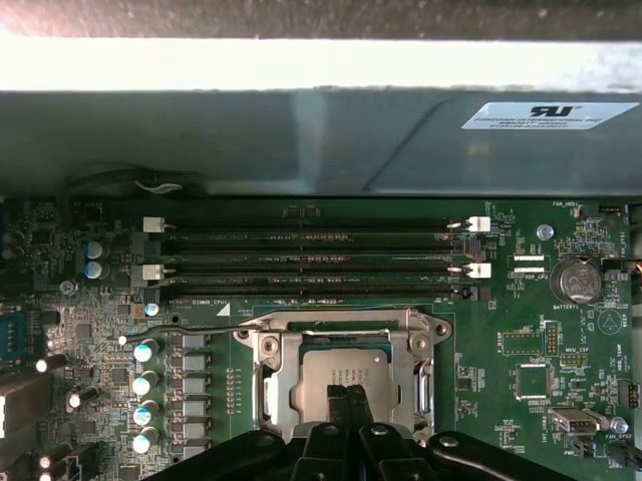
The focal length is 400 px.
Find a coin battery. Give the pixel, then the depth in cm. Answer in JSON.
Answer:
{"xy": [576, 281], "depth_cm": 18.7}

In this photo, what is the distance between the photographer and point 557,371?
192mm

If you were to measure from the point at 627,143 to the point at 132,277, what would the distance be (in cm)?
19.1

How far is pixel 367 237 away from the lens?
188 millimetres

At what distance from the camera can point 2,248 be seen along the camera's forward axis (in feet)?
0.591

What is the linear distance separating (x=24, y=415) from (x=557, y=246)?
10.02 inches

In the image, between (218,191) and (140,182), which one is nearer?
(140,182)

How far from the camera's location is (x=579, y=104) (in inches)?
3.04

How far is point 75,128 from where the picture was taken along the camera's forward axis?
10.5cm

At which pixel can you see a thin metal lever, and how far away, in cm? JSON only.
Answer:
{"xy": [191, 330], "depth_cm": 18.1}

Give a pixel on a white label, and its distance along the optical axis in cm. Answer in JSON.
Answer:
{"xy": [550, 116], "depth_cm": 8.4}

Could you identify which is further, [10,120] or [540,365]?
[540,365]

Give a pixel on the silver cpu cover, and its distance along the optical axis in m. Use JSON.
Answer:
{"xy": [280, 376], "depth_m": 0.179}

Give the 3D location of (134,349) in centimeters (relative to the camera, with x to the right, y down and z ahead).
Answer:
(-8.4, 4.7, 17.7)

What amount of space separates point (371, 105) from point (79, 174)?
12.7 cm

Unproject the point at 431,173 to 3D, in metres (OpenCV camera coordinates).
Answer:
(0.040, -0.026, 0.145)

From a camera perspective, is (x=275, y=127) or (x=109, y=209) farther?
(x=109, y=209)

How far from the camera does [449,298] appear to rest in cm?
19.0

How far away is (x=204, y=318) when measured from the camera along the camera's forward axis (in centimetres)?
18.7

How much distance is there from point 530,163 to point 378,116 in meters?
0.071

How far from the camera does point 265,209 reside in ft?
0.618
